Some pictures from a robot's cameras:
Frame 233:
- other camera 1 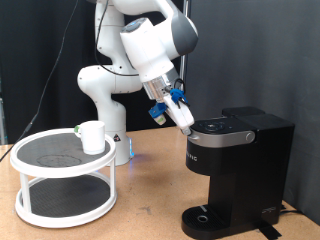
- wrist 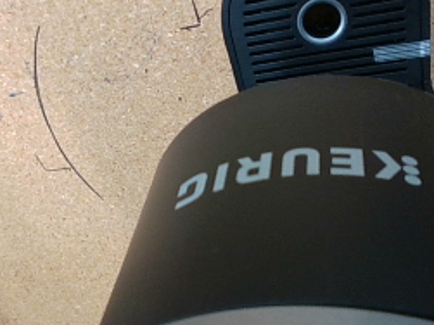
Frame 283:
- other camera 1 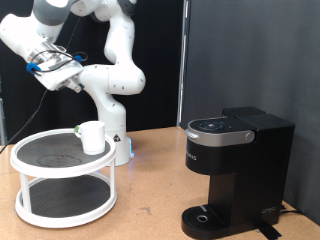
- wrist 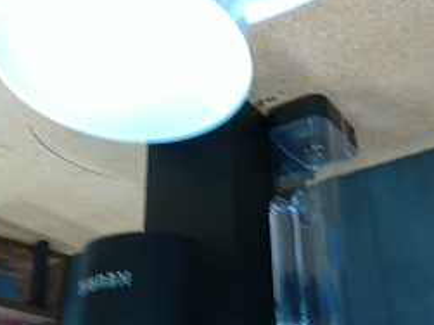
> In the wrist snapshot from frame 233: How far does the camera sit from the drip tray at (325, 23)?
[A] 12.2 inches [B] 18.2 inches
A
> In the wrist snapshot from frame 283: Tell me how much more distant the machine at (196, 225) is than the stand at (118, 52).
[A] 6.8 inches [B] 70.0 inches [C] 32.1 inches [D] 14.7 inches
D
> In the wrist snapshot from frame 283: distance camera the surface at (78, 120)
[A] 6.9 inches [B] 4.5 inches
A
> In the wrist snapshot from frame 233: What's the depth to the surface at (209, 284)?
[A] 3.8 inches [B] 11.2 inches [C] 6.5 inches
A
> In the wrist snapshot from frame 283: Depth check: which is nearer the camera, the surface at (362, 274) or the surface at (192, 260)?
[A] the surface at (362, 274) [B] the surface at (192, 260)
B
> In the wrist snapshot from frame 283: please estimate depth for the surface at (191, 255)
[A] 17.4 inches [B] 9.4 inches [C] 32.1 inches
A
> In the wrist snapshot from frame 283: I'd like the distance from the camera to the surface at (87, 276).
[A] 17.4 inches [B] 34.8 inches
A
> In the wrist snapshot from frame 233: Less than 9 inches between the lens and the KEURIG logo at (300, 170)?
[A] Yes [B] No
A
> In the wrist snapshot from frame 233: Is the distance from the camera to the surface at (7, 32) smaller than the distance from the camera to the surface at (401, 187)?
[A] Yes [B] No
B
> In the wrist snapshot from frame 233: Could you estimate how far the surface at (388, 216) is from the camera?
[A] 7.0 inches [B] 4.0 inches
B
